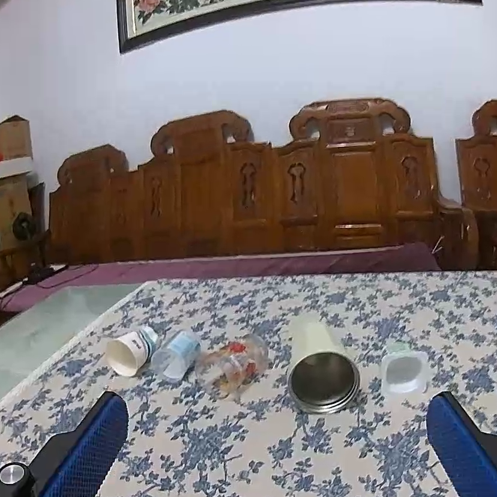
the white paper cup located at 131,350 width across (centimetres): 6.5
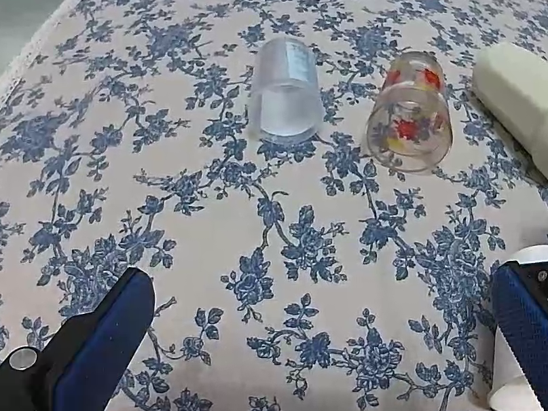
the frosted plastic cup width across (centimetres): 5.2
